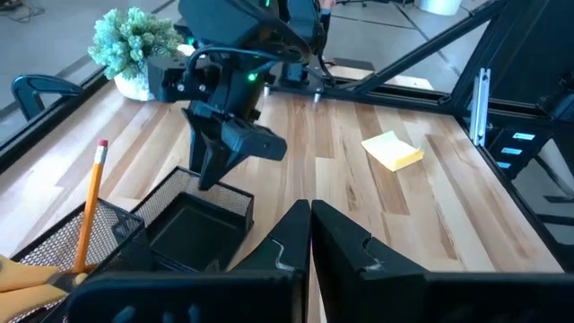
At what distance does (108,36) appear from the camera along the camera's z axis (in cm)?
45.5

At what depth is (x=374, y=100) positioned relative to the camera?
0.636 m

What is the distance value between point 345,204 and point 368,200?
0.036 m

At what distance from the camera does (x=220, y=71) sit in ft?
0.881

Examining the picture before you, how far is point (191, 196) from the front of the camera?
35.9 cm

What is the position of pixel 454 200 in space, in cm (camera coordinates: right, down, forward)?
(25.3, 5.6, 44.1)

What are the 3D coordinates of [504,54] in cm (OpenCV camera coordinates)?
(41.4, -21.1, 55.1)

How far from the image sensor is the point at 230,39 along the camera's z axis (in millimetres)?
220

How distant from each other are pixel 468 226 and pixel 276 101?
0.402m

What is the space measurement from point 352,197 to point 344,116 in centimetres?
22.3

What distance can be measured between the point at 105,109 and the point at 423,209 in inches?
21.59

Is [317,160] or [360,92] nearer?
[317,160]

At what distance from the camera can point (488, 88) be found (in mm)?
579

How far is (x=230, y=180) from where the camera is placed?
416mm

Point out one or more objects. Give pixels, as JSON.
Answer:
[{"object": "pencil", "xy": [90, 211]}]

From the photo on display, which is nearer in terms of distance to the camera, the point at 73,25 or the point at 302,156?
the point at 302,156

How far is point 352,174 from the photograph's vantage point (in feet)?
1.502

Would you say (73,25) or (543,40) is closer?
(543,40)
